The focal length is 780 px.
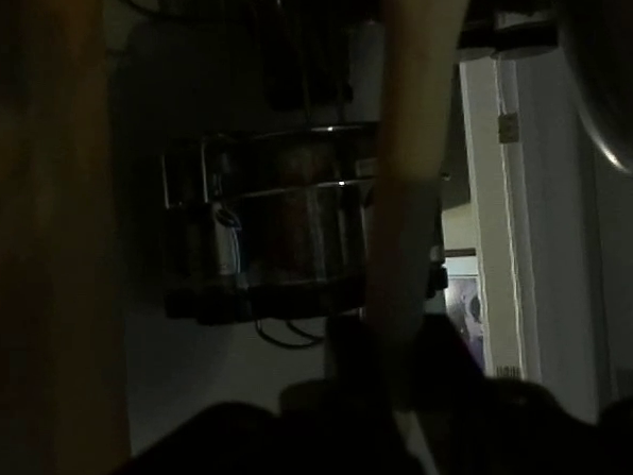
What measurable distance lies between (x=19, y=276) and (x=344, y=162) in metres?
0.185

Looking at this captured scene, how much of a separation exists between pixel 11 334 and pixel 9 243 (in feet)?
0.101

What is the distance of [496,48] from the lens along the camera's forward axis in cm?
55.8

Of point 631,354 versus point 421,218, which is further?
point 631,354

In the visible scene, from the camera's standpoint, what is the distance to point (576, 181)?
160.8cm

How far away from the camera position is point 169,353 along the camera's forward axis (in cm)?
48.5

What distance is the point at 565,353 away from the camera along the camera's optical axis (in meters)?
1.611

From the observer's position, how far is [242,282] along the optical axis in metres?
0.404

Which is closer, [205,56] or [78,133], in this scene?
[78,133]

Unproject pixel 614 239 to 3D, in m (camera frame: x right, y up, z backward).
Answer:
(0.602, -0.006, -1.644)

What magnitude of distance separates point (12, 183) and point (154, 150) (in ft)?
0.798

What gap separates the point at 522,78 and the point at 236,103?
109.2 cm

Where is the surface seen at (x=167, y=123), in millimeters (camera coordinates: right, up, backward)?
(-99, 75, -510)

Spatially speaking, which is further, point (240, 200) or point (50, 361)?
point (240, 200)

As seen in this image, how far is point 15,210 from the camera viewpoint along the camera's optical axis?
257 mm

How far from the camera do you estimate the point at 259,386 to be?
1.829 ft

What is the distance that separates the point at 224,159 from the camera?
397 millimetres

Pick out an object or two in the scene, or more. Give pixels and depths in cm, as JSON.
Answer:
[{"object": "pale stick", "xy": [421, 119], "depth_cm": 13.5}]
